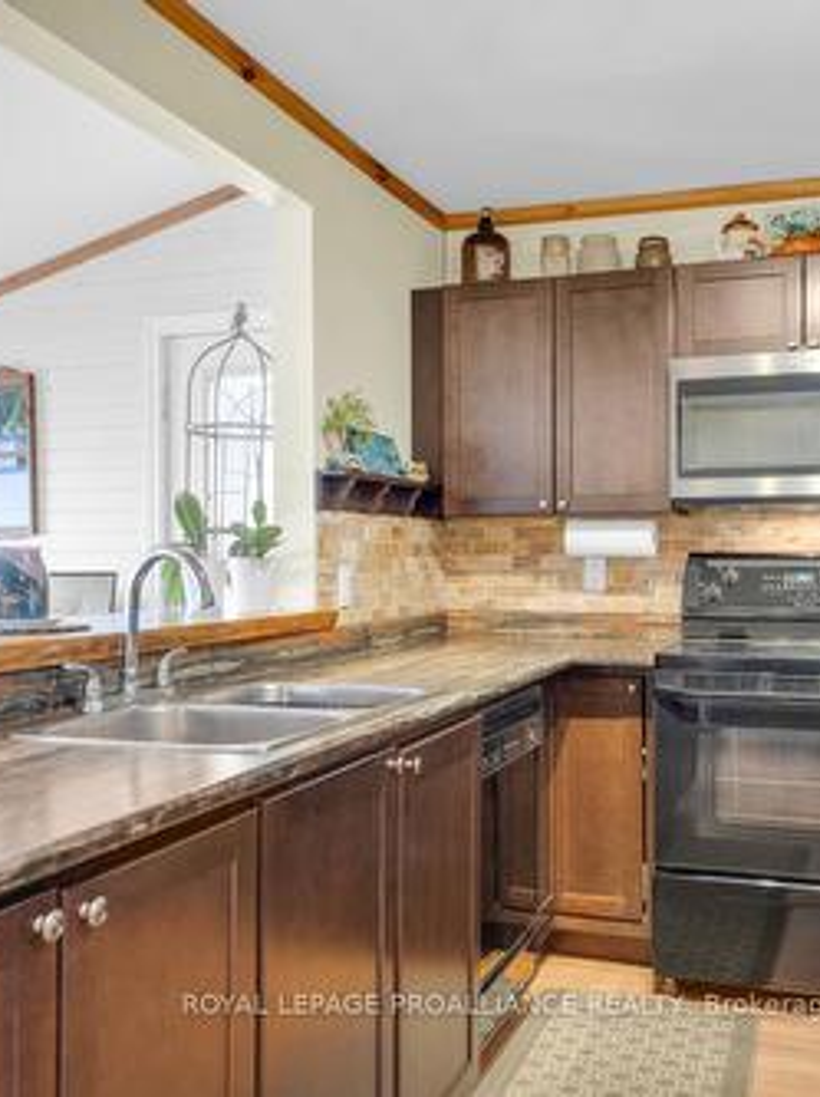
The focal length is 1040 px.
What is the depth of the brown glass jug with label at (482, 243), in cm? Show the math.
Edge pixels: (485, 211), (485, 282)
Physical span: about 25.4 cm
Apparent span = 282 - 211 = 71 px
Depth = focal length * physical span / apparent span = 1040 * 25.4 / 71 = 372.1 cm
